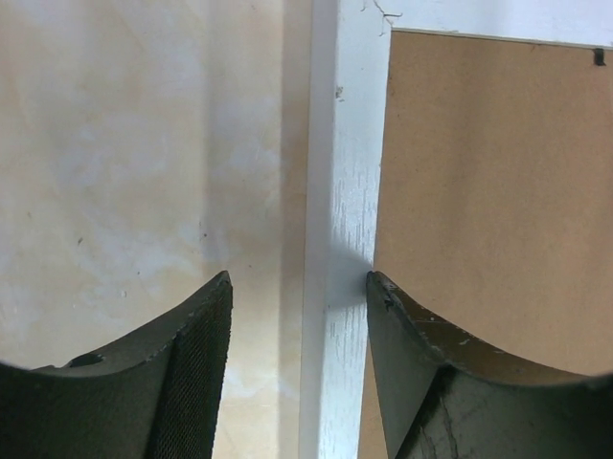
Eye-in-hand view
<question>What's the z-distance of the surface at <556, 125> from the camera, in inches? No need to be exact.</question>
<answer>I'd say 6 inches.</answer>
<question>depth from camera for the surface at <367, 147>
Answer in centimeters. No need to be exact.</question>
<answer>I'd estimate 13 centimeters.</answer>
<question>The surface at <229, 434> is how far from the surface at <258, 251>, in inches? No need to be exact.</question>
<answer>I'd say 3 inches.</answer>
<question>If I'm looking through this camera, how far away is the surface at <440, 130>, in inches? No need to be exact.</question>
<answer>6 inches.</answer>
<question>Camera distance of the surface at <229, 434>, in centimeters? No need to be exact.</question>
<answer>Around 18 centimeters.</answer>
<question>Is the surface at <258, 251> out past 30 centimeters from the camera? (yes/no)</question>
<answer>no</answer>
